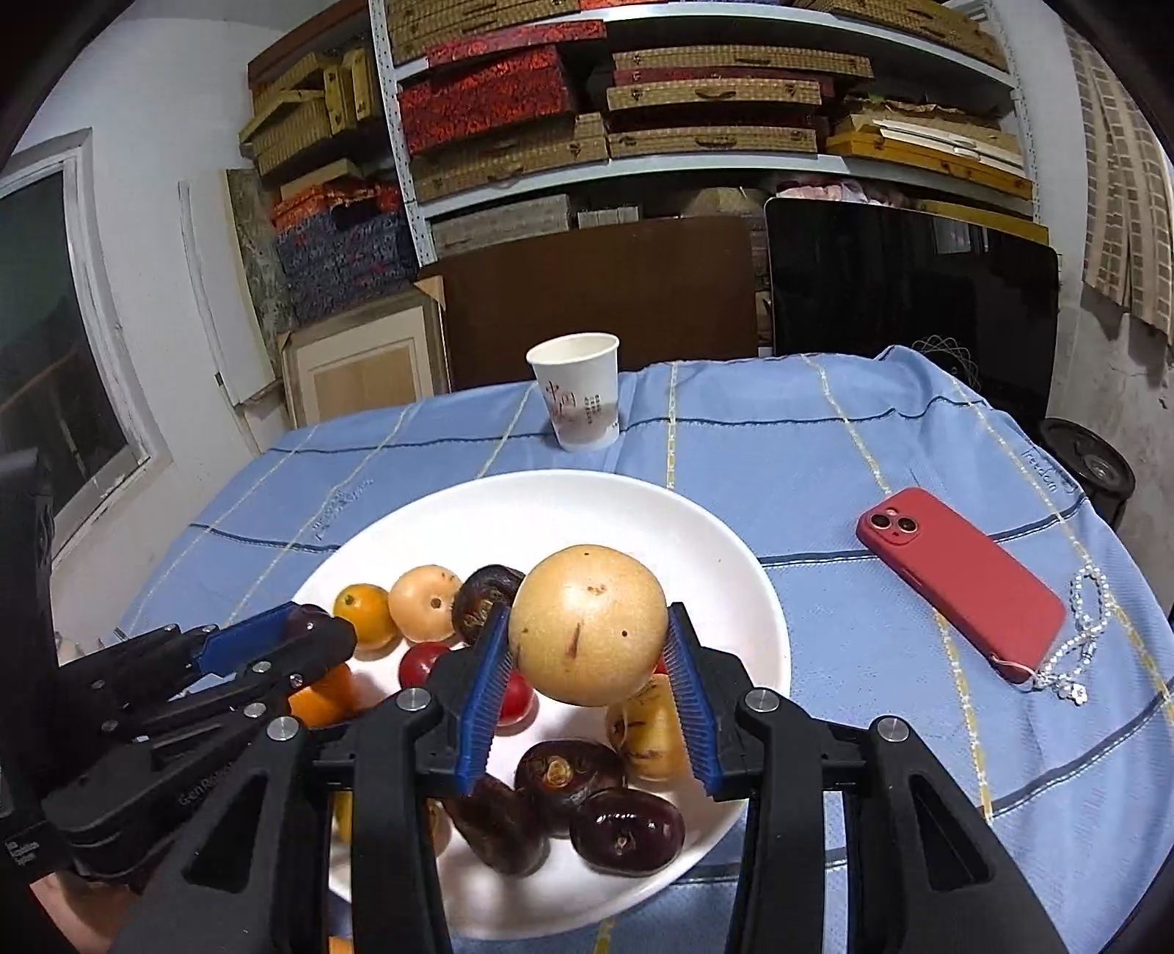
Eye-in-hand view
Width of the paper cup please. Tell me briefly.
Looks like 5.8 centimetres.
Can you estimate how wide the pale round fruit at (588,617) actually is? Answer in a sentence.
It's about 4.0 centimetres across.
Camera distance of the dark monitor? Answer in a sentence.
I'd say 84.7 centimetres.
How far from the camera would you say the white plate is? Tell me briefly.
Roughly 27.8 centimetres.
